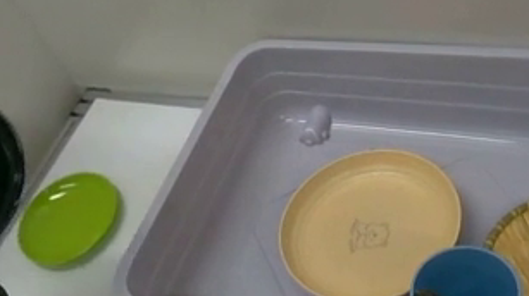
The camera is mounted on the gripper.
Left or right: which way does the green plate at [69, 219] travel to reach the blue cup in this shot? right
Does the green plate at [69, 219] measure narrower than 0.1 meters? Return a boolean. false
The blue cup is staying where it is; to get the green plate at [69, 219] there, must it go farther from the camera or closer to it? closer
To get to the green plate at [69, 219], does the blue cup need to travel up or down in the frame? up
